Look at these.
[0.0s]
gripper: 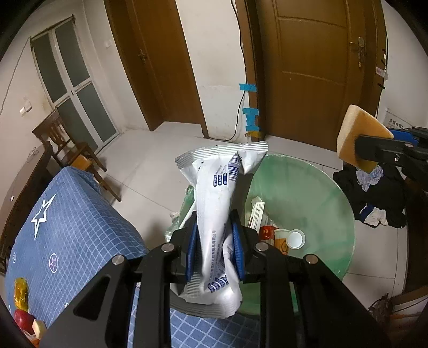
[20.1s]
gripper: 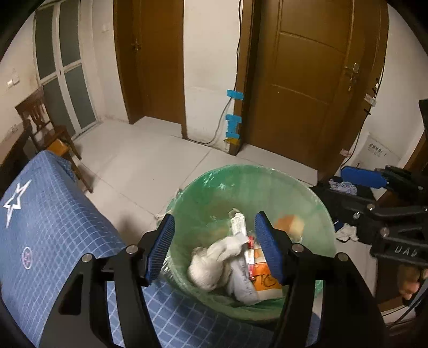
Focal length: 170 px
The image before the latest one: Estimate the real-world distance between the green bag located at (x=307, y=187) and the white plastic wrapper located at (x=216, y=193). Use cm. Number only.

20.9

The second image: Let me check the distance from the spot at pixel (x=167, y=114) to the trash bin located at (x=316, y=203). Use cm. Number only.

184.8

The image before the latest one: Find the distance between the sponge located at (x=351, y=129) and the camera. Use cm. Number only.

9.1

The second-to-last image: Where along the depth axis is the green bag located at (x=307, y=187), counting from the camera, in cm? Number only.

25.1

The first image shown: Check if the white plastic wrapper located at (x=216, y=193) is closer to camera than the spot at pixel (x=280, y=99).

yep

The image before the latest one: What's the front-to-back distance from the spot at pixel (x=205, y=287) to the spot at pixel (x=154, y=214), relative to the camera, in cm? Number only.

104.3

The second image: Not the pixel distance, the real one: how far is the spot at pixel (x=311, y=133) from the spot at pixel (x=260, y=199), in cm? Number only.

119.1

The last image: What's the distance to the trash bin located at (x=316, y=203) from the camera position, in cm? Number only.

24.0

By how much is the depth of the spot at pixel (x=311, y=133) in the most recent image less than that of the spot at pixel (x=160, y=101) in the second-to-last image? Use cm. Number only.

64.2

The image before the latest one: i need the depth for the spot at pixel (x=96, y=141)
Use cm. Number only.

187.8

